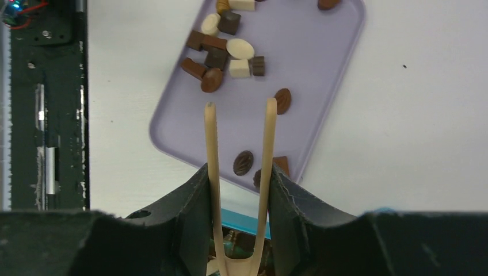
The round mid-brown chocolate near (x=212, y=79) sits 8.4 inches from the gripper's fingertips.
The tray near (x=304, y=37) sits 10.6 inches from the gripper's fingertips.
